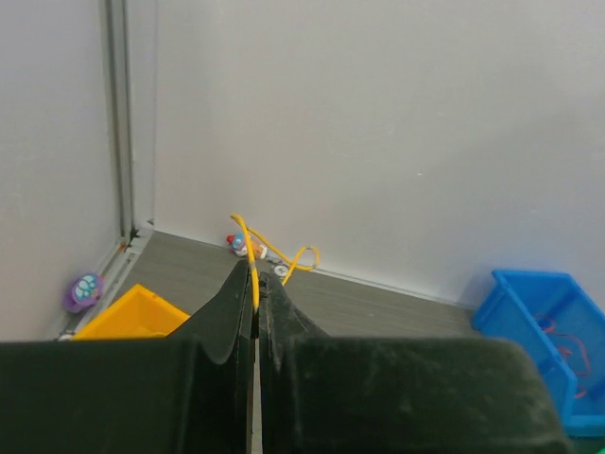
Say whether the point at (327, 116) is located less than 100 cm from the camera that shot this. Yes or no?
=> yes
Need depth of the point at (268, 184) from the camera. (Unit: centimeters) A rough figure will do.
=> That's 70 cm.
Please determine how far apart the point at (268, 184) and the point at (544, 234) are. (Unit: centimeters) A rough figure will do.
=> It's about 47 cm.
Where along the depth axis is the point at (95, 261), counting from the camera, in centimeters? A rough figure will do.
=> Roughly 70 cm from the viewpoint.
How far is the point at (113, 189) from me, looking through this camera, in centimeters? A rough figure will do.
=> It's 70 cm away.
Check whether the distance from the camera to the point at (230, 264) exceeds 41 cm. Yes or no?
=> yes
